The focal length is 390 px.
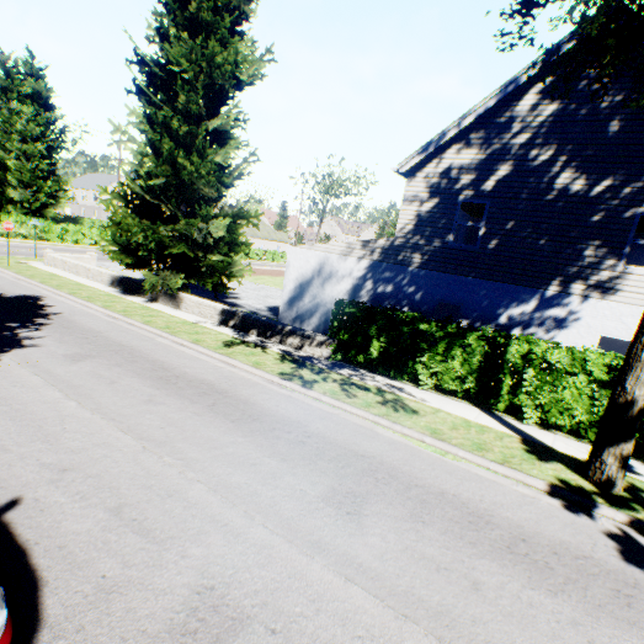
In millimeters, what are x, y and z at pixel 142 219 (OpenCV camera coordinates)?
(-8232, -4616, 18150)

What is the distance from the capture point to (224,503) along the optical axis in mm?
5449

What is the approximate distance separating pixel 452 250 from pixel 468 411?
623 cm

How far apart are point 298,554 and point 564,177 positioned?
13002 mm

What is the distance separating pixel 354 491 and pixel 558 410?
6.48 meters

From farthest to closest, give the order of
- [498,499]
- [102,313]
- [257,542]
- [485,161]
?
[102,313], [485,161], [498,499], [257,542]

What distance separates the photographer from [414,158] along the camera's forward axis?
47.2 feet

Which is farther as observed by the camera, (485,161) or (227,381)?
(485,161)

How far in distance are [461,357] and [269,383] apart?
5428mm

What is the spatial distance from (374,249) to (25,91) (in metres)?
71.6

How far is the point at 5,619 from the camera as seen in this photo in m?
2.79

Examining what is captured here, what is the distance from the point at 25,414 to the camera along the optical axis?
6888 mm

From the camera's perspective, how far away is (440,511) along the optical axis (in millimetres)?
6102

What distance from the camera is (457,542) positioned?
545 centimetres

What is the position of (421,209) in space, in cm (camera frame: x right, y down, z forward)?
(364, -406, 1476)

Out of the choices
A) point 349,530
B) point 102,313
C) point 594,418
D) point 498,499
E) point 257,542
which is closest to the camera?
point 257,542

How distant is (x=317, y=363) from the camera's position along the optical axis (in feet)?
41.2

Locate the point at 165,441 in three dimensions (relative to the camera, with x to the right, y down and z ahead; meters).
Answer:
(-2.75, 2.12, 6.78)

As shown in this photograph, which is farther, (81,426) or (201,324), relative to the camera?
(201,324)

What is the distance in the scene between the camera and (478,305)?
547 inches

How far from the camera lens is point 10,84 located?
57230 mm

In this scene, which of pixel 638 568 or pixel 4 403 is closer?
pixel 638 568

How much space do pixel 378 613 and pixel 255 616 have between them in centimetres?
133
